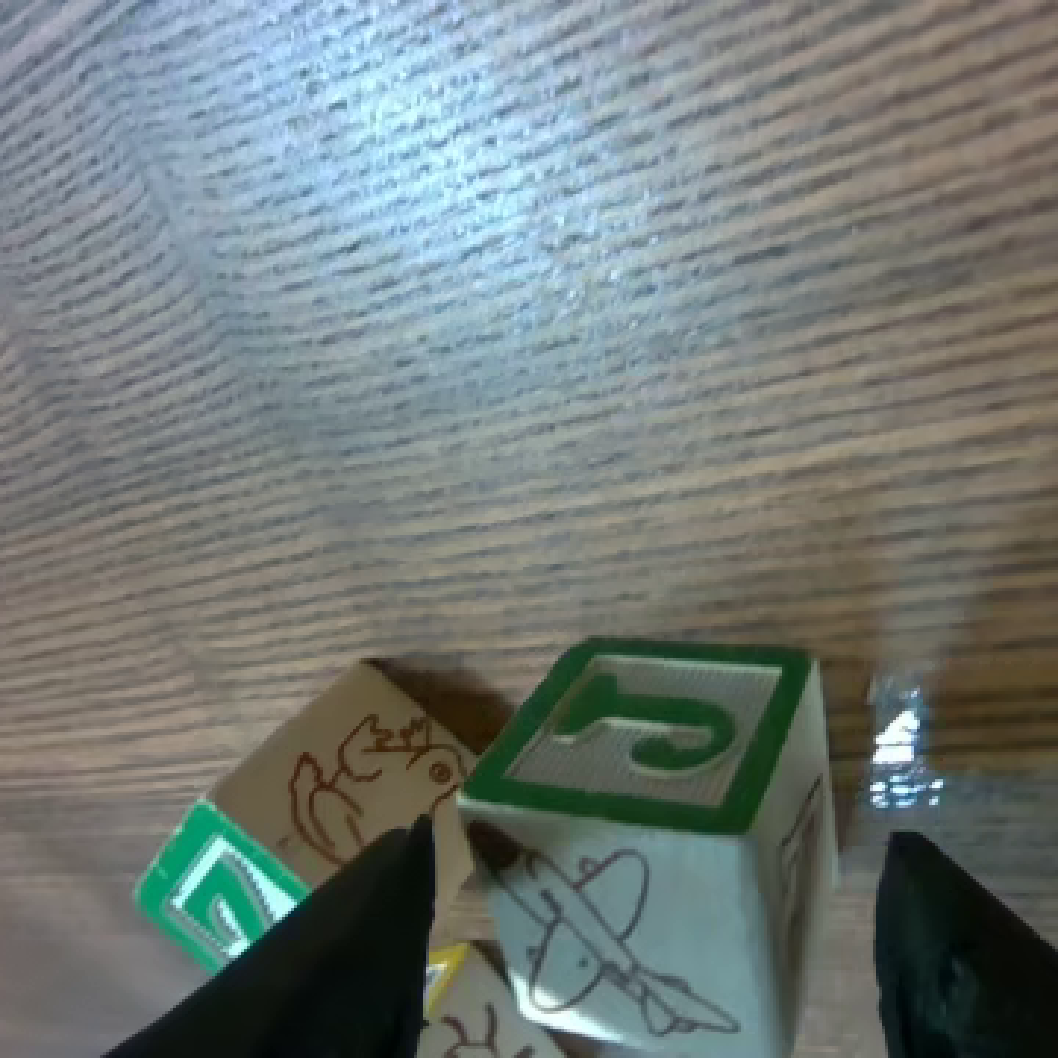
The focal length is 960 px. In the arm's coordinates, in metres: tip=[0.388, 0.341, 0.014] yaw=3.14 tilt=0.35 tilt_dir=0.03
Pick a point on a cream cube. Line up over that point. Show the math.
Cream cube: pixel (648, 794)
Where the gripper would land: (653, 875)
Gap right in the picture ≈ 0.001 m
Gap up in the picture ≈ 0.014 m
Picture right, in the arm's axes = (cos(yaw), sin(yaw)) = (cos(3.14), sin(3.14)) = (-1.000, 0.002)
Picture up, in the arm's axes = (-sin(yaw), cos(yaw)) = (-0.002, -1.000)
Move = gap right × picture right + gap up × picture up = 0.001 × (-1.000, 0.002) + 0.014 × (-0.002, -1.000) = (-0.001, -0.014) m
Goal = tip + move = (0.388, 0.341) + (-0.001, -0.014) = (0.387, 0.327) m
Distance to move = √((-0.001)² + (-0.014)²) = 0.014 m
Already lined up (within 0.02 m)? 0.014 < 0.02, so yes
